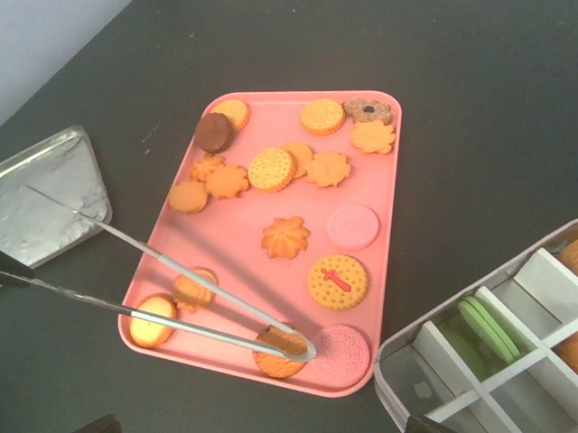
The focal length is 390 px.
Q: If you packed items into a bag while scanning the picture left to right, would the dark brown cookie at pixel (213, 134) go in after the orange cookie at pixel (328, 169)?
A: no
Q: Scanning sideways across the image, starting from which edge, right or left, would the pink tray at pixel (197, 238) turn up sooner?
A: left
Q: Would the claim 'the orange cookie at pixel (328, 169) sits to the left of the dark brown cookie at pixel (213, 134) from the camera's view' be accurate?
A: no
